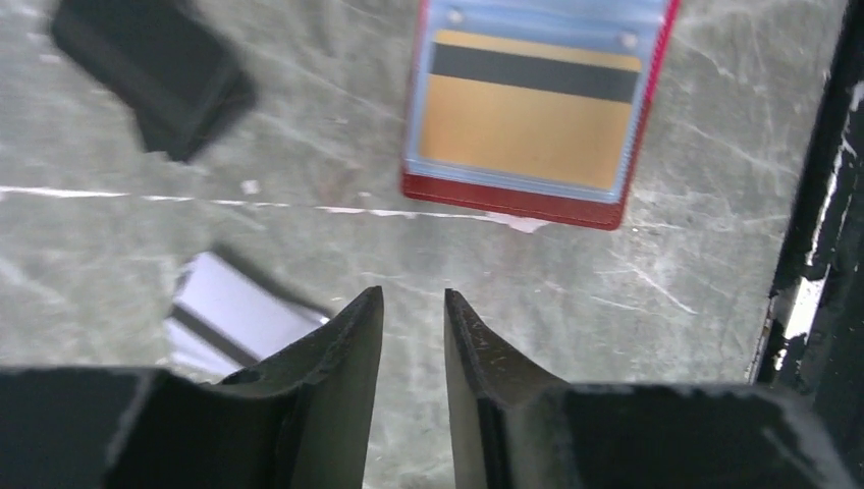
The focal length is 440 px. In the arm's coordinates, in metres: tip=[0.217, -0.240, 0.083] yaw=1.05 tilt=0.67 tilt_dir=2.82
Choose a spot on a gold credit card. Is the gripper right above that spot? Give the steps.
Gold credit card: pixel (529, 101)
Spot straight below the gripper: (443, 248)
Offset right in the image ≈ 0.038 m
Offset up in the image ≈ 0.069 m
Image right, in the arm's axes = (cos(yaw), sin(yaw)) = (cos(1.05), sin(1.05)) = (0.498, 0.867)
Image up, in the arm's axes = (-sin(yaw), cos(yaw)) = (-0.867, 0.498)
Move = offset right × image right + offset up × image up = 0.038 × (0.498, 0.867) + 0.069 × (-0.867, 0.498) = (-0.041, 0.067) m
Goal = tip + move = (0.217, -0.240) + (-0.041, 0.067) = (0.176, -0.173) m
Length of the move = √((-0.041)² + 0.067²) = 0.079 m
Lined up (within 0.02 m)? 0.079 ≥ 0.02, so no
